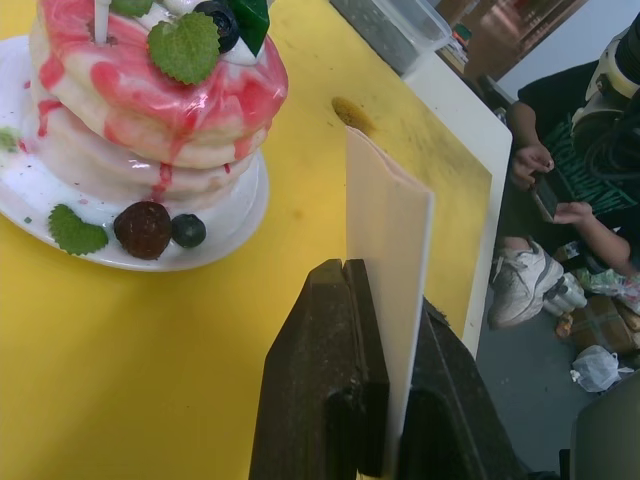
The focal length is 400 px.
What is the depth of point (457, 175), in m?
0.364
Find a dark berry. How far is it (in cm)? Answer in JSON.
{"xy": [143, 227], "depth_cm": 12.4}
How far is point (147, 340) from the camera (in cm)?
13.9
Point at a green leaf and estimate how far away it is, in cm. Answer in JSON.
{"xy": [185, 45], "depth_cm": 10.2}
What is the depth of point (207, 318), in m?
0.156
